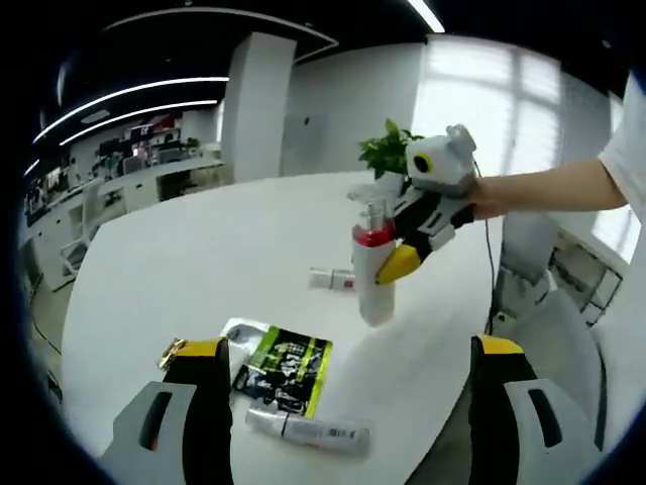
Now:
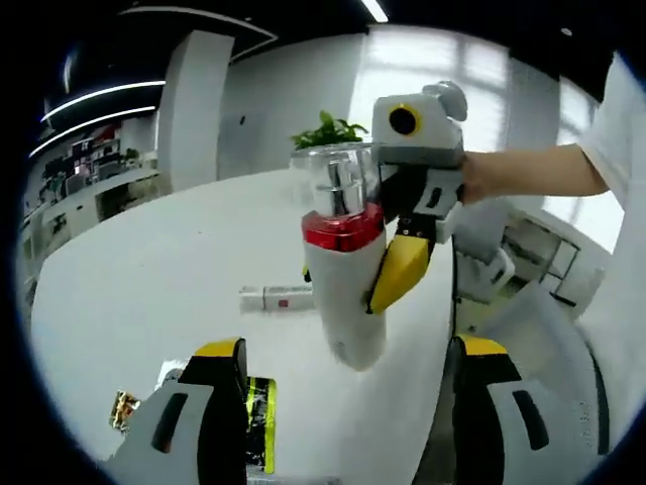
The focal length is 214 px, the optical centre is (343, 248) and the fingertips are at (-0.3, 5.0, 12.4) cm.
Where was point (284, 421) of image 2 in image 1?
[332, 376]
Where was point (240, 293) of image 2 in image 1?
[310, 271]
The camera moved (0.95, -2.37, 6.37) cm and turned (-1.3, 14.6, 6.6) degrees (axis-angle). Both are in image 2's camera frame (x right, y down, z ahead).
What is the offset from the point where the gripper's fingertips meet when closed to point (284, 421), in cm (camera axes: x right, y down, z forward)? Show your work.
In image 1: (332, 376)
Lens distortion: too large to triangulate
Depth by eye ~ 16.3 cm
Right of the camera ~ -6.3 cm
Down from the camera ~ 18.1 cm
Offset = (right, down, depth) - fingertips = (-6.3, 18.1, 16.3) - (-0.3, 5.0, 12.4) = (-6.0, 13.1, 3.9) cm
Would the fingertips close on that exact spot? no
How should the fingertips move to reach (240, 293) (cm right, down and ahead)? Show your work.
In image 1: (310, 271)
Lens distortion: too large to triangulate
Depth by eye ~ 29.1 cm
Right of the camera ~ -15.6 cm
Down from the camera ~ 6.7 cm
Offset = (right, down, depth) - fingertips = (-15.6, 6.7, 29.1) - (-0.3, 5.0, 12.4) = (-15.3, 1.7, 16.7) cm
Would the fingertips close on that exact spot? no
